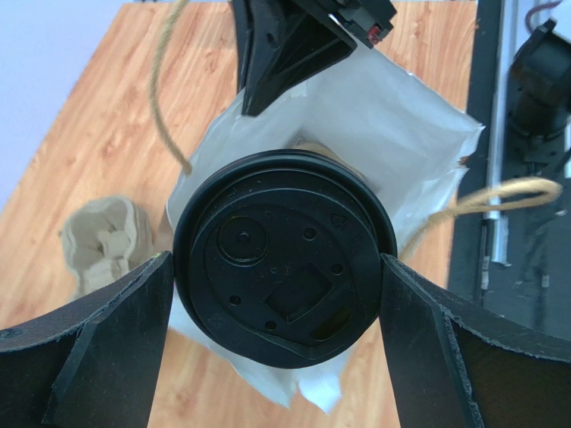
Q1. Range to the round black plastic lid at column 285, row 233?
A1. Approx. 13.6 centimetres

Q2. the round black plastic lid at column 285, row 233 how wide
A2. Approx. 7.7 centimetres

